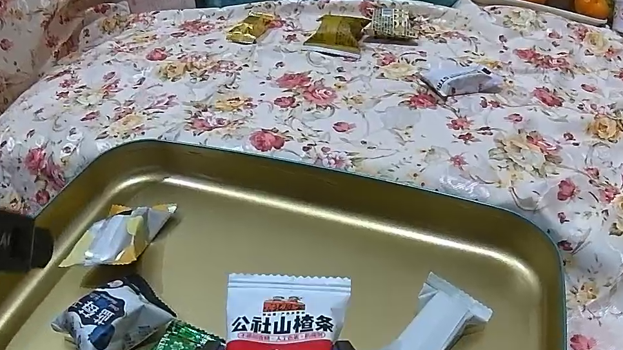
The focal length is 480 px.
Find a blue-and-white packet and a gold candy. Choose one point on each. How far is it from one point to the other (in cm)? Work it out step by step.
Blue-and-white packet: pixel (108, 321), depth ≈ 23.0 cm
Gold candy: pixel (249, 26), depth ≈ 46.0 cm
Gap in the image plane ≈ 26.3 cm
Depth gap = 46.0 − 23.0 = 23.0 cm
Distance = √(gap in the image plane² + depth gap²) = √(26.3² + 23.0²) = 34.9 cm
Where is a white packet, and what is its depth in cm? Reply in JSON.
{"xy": [430, 334], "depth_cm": 21.6}
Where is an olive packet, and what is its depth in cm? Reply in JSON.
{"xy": [336, 35], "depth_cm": 41.1}
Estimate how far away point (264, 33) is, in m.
0.474
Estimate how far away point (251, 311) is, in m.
0.154
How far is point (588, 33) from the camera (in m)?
0.393
